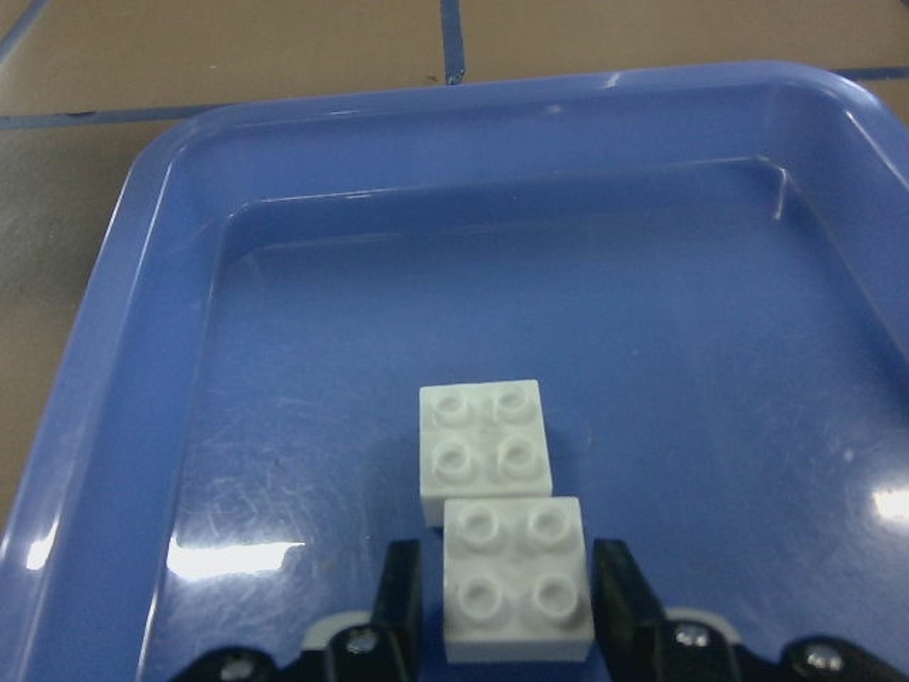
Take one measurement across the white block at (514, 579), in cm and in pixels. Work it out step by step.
Real size ~ 3.1 cm
Edges: (444, 581), (587, 578)
Size in pixels = sqrt((587 - 444)**2 + (581 - 578)**2) = 143 px
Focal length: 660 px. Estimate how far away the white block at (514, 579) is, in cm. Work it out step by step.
Distance = focal length * real size / size in pixels = 660 * 3.1 / 143 = 14.3 cm
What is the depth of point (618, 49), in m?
0.324
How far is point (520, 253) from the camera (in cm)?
23.6
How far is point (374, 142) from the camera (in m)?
0.250
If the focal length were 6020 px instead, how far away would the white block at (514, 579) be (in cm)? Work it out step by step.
Distance = focal length * real size / size in pixels = 6020 * 3.1 / 143 = 130.5 cm
